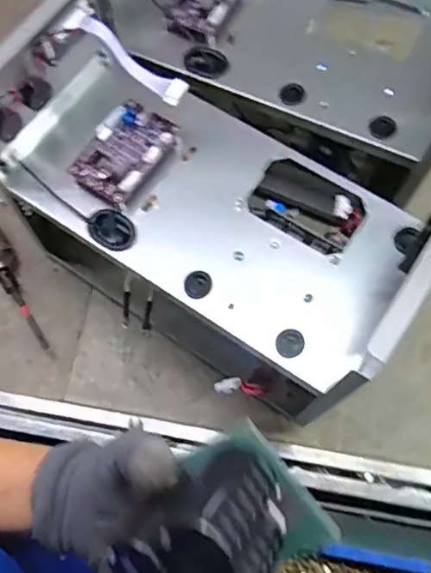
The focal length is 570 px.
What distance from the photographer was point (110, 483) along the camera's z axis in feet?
1.06

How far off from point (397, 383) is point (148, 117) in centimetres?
38.3

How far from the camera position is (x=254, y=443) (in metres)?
0.27

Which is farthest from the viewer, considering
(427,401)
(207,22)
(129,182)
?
(427,401)

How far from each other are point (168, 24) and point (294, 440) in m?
0.45

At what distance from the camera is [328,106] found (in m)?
0.55

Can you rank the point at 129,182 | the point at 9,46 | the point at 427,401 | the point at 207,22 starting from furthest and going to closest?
the point at 427,401, the point at 207,22, the point at 129,182, the point at 9,46

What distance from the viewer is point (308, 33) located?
0.58 meters

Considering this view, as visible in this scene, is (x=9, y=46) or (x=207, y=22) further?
(x=207, y=22)

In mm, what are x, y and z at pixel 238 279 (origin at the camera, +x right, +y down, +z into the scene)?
(19, -6, 486)

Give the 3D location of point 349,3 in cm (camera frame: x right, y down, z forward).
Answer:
(13.6, -29.2, 59.6)

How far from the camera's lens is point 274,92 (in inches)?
21.84

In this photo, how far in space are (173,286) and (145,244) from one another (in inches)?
1.83

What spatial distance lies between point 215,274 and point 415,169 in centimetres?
22.3

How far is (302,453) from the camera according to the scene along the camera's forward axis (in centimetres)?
60.8

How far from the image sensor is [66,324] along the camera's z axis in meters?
0.65

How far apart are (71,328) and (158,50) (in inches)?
12.55

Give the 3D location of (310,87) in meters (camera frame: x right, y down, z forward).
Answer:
(0.091, -0.194, 0.558)

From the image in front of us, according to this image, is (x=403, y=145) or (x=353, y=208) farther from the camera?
(x=353, y=208)

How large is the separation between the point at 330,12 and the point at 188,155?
22.6 centimetres

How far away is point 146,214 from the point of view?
0.51m

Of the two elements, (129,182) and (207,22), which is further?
(207,22)

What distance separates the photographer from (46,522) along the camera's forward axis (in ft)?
1.10
